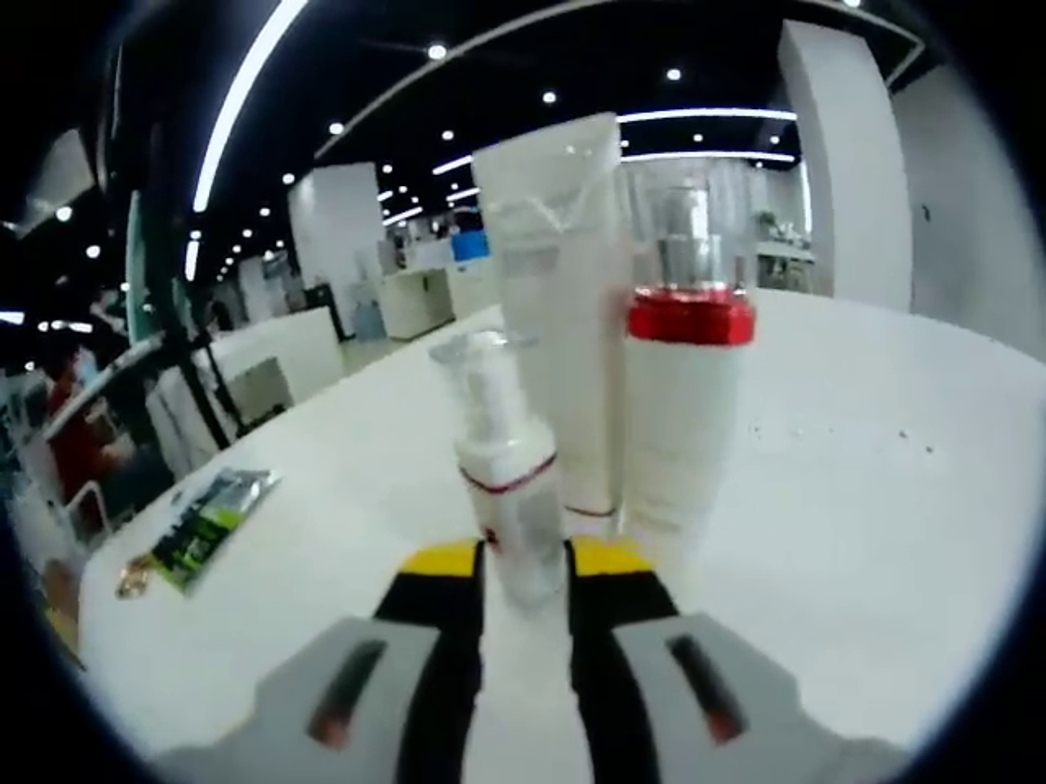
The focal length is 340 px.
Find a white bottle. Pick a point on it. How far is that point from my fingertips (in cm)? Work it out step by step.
Where the fingertips would meet: at (553, 527), depth ≈ 12.8 cm
White bottle: at (507, 448), depth ≈ 8.9 cm
Ahead = object depth - fingertip depth = 8.9 - 12.8 = -3.9 cm
Right of the fingertips ≈ -1.6 cm
Down from the fingertips ≈ -4.0 cm
Distance = √(ahead² + right² + down²) = √((-3.9)² + (-1.6)² + (-4.0)²) = 5.8 cm
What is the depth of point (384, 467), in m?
0.252
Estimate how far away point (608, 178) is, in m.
0.086
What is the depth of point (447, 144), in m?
3.993
